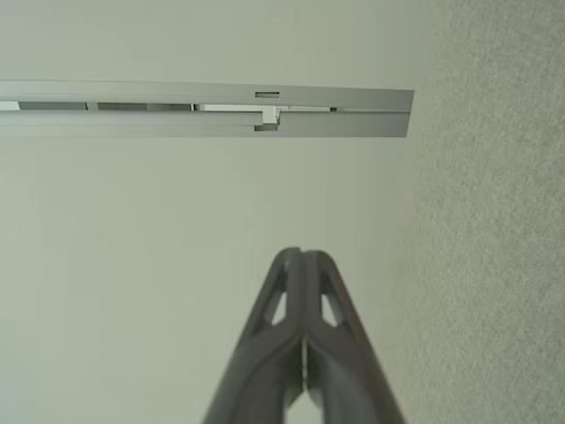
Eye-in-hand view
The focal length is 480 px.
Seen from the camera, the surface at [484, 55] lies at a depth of 263 mm.
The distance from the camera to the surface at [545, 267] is 203 mm.
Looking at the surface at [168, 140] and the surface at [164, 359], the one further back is the surface at [164, 359].
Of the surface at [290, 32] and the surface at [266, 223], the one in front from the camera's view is the surface at [290, 32].
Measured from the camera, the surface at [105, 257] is 767 mm away.
